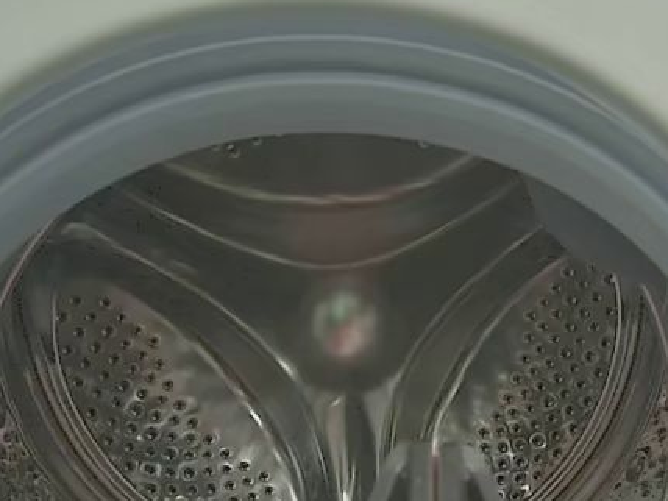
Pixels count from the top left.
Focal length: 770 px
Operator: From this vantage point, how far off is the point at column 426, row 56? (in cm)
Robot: 20.5 cm
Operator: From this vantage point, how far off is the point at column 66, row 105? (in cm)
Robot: 20.5 cm
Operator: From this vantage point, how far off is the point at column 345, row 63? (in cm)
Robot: 20.7 cm
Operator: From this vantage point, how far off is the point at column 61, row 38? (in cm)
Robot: 20.1 cm
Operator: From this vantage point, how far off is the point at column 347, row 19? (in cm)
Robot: 20.4 cm
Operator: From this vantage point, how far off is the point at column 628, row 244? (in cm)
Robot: 22.3 cm
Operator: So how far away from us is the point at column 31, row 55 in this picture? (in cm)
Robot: 20.2 cm
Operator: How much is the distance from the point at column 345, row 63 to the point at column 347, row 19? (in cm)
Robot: 1.0 cm
